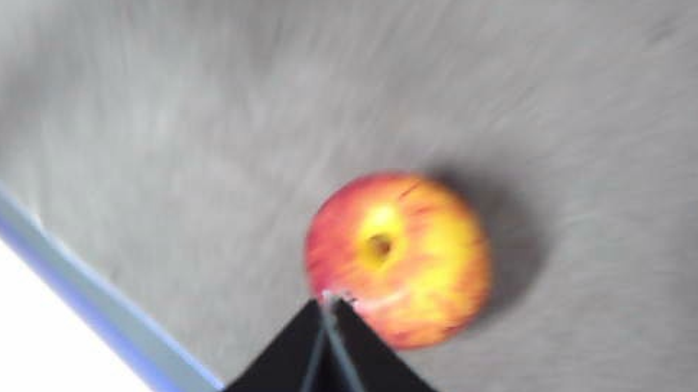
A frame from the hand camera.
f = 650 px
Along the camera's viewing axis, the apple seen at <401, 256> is 0.25 meters out.
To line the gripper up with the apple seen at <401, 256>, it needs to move 0.03 meters right.
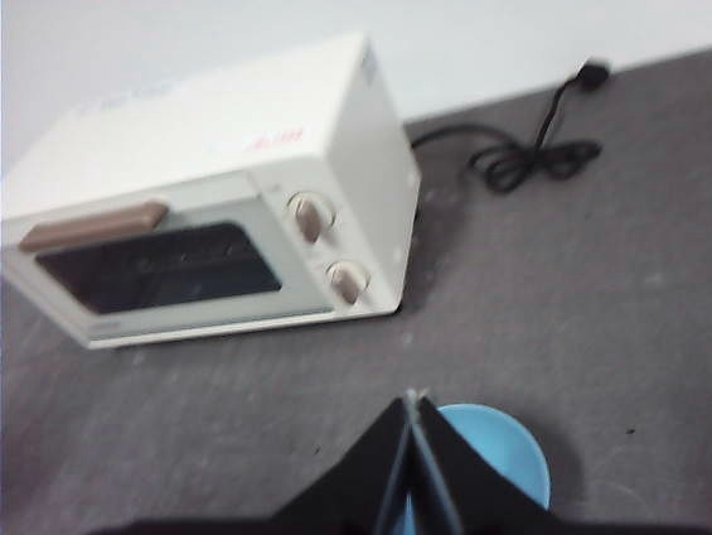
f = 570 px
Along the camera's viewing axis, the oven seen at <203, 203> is 0.45 meters out.
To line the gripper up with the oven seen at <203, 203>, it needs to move 0.16 meters left.
